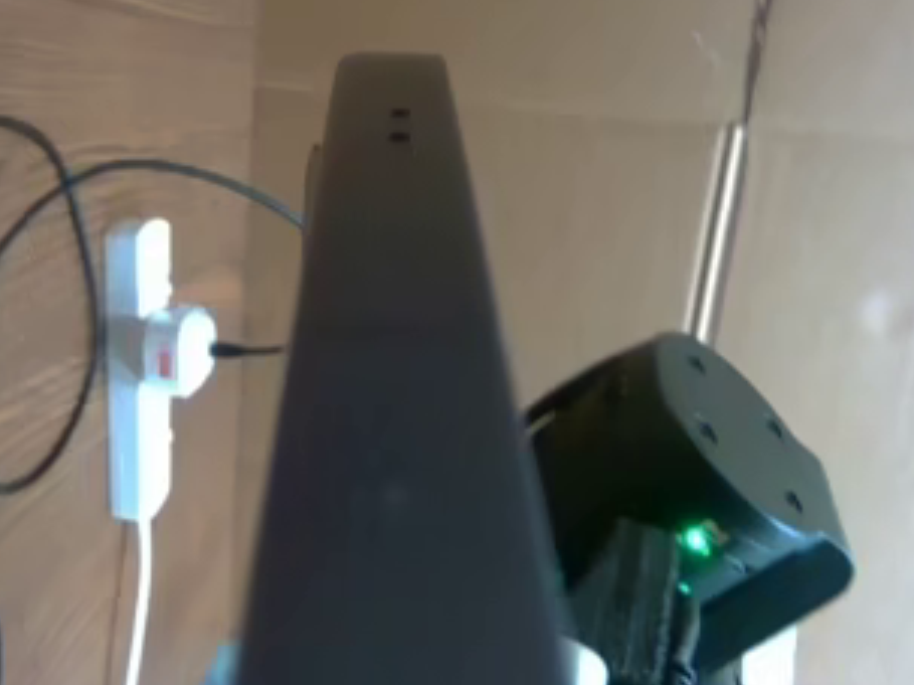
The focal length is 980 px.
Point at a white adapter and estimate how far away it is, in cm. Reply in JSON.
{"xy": [164, 333], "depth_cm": 62.1}
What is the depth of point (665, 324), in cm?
91.0
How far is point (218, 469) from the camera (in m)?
0.931
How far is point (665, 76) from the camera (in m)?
0.856
